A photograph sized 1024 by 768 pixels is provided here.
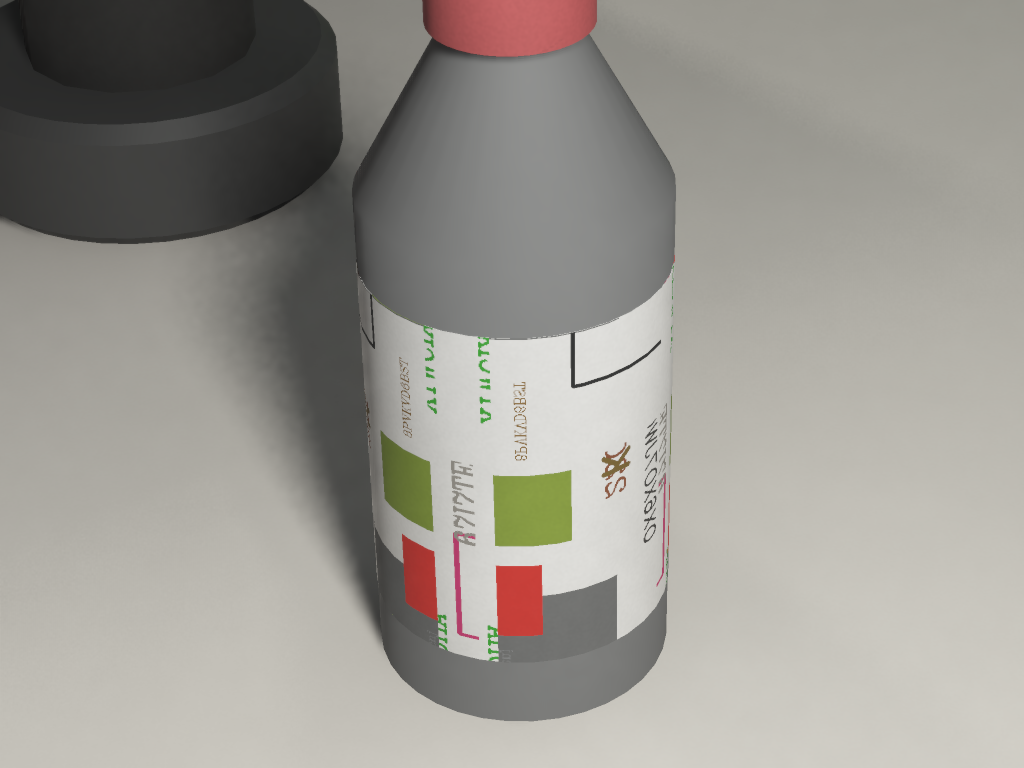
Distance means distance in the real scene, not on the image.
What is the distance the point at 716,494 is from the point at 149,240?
0.179m

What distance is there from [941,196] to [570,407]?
0.239 metres

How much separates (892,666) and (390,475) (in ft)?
0.360

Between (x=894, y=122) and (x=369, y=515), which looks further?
(x=894, y=122)

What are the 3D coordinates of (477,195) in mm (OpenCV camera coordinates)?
(-6, -32, 393)

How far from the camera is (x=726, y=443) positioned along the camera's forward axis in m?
0.527

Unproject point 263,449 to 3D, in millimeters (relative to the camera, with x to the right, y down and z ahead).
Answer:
(-57, 15, 528)

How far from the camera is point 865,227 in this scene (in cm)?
60.7

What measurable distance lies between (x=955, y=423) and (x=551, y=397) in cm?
15.5

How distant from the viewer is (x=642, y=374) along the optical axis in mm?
418

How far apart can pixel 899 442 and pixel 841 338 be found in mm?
45

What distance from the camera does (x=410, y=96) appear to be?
0.403 metres

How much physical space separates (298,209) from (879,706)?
23.9 centimetres

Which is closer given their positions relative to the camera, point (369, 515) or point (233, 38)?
point (369, 515)

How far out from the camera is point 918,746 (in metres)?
0.442

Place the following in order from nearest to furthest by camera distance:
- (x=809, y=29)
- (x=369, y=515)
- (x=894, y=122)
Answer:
(x=369, y=515) → (x=894, y=122) → (x=809, y=29)

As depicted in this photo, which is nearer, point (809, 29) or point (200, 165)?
point (200, 165)

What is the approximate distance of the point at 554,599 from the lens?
434 mm

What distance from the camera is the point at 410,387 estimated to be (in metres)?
0.416

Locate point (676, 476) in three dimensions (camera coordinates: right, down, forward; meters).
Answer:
(0.037, 0.021, 0.516)

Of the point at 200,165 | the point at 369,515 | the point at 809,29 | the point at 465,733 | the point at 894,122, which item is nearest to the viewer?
the point at 465,733

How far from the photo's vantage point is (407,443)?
0.424 meters

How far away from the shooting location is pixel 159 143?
587 mm
